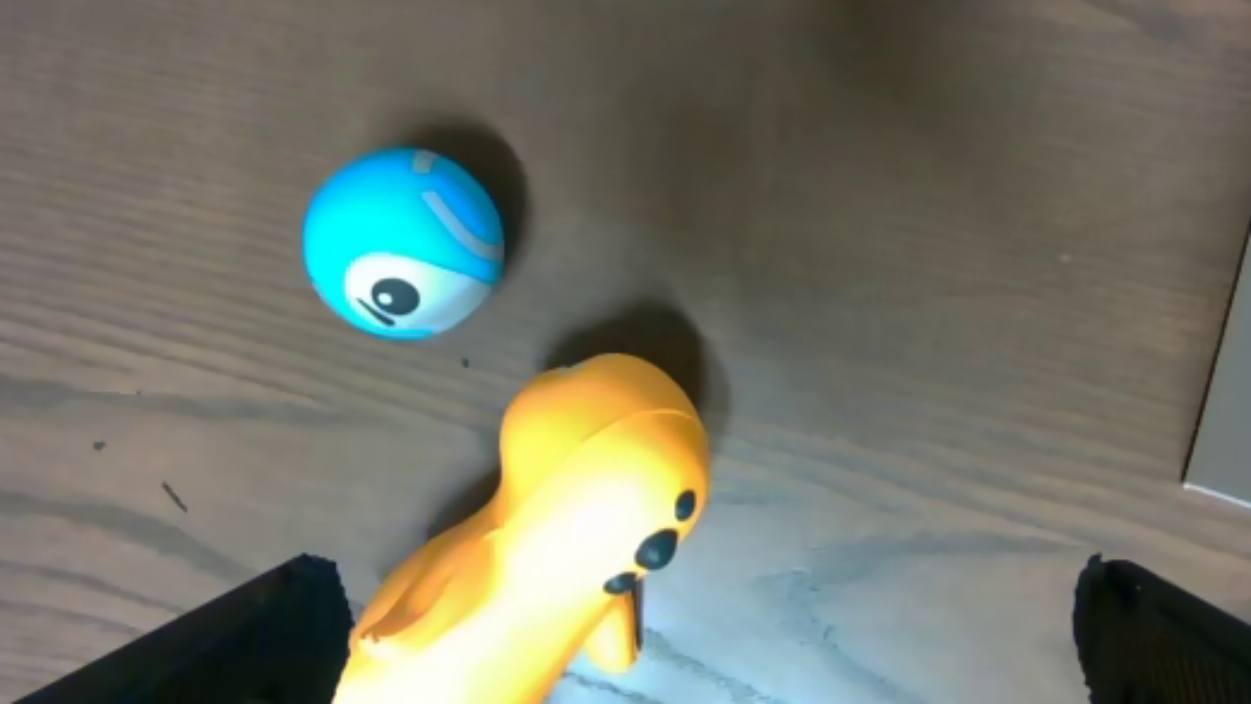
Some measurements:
Tell me the distance from the camera to the blue ball toy near (404,229). (in inches) Leave out the unit. 8.7
The blue ball toy near (404,229) — how wide is it in reality in inches? Leave out the unit. 2.2
Let me know the depth of the yellow duck-like toy near (507,599). (in inches) Leave out the unit. 8.3
